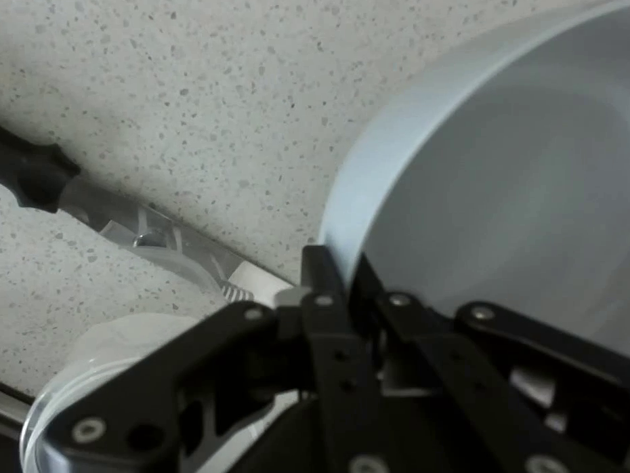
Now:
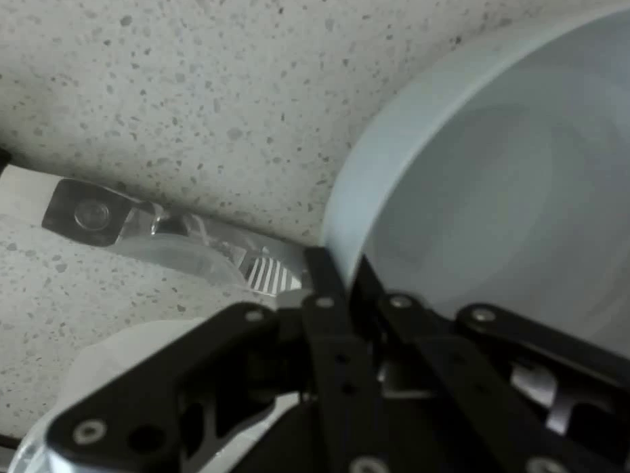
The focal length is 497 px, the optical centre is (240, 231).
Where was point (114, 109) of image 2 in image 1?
[160, 150]
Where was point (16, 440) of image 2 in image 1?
[19, 393]
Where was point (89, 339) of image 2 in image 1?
[98, 319]
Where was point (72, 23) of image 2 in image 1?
[146, 86]
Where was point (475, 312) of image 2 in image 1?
on the gripper
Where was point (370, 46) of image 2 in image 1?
[350, 141]
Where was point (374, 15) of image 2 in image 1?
[356, 121]
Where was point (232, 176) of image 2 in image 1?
[235, 214]
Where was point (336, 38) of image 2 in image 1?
[327, 131]
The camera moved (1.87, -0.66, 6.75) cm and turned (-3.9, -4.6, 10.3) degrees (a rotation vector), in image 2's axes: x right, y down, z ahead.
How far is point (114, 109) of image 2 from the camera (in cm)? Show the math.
Same point in image 1: (160, 150)
Lens distortion: small
Without the rotation = (160, 150) rotated by (3.9, 4.6, -10.3) degrees = (183, 128)
Parallax in x = 183 - 114 = 69 px
Pixels from centre = 183 - 240 = -57 px
Depth = (focal length × move right - pixels from centre × move ahead) / parallax = (497 × 1.87 - (-57) × 6.75) / 69 = (929.39 - (-384.75)) / 69 = 1314.14 / 69 = 19.0 cm
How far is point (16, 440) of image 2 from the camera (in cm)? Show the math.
Same point in image 1: (19, 393)
Lens distortion: small
Without the rotation = (19, 393) rotated by (3.9, 4.6, -10.3) degrees = (97, 384)
Parallax in x = 97 - 16 = 81 px
Pixels from centre = 97 - 240 = -143 px
Depth = (focal length × move right - pixels from centre × move ahead) / parallax = (497 × 1.87 - (-143) × 6.75) / 81 = (929.39 - (-965.25)) / 81 = 1894.64 / 81 = 23.4 cm
